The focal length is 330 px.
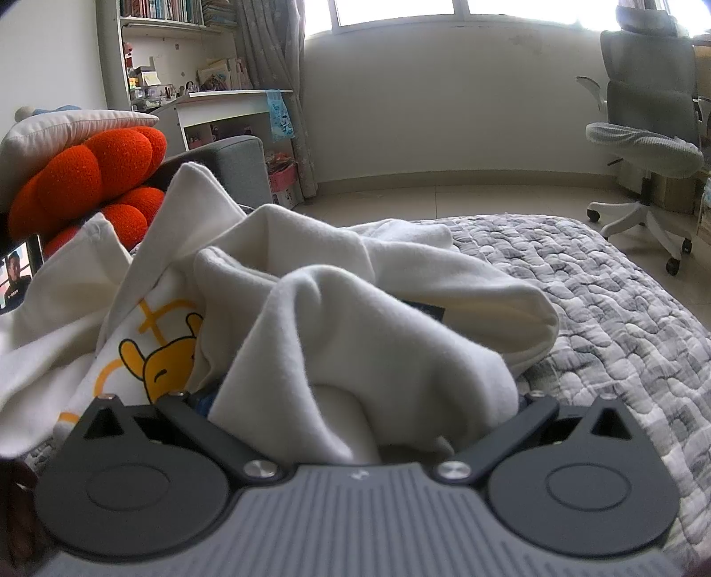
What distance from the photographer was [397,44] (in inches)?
59.71

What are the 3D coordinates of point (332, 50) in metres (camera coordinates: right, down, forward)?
(-0.150, -1.476, 1.594)

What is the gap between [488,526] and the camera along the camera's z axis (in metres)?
0.04

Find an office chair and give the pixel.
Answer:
[645, 147]

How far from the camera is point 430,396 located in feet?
0.28

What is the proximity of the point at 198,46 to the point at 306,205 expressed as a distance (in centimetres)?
127.4

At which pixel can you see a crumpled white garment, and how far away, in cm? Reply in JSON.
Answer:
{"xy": [356, 311], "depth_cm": 8.7}

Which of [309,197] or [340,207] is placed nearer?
[340,207]

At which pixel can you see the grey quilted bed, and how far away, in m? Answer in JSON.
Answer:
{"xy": [622, 320], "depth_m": 0.160}

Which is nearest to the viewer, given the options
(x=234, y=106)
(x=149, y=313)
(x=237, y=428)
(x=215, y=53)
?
(x=237, y=428)

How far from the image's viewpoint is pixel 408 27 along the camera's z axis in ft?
4.74

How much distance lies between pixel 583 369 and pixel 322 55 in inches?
83.83

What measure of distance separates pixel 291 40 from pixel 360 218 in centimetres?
117.9

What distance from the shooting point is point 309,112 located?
1830 millimetres

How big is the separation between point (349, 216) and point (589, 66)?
71.00 inches

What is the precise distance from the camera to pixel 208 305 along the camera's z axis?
0.11 m

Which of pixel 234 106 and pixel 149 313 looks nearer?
pixel 149 313

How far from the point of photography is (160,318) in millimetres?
115

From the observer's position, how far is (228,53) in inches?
60.64

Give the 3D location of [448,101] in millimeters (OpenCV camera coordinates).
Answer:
(534, -1131, 1649)
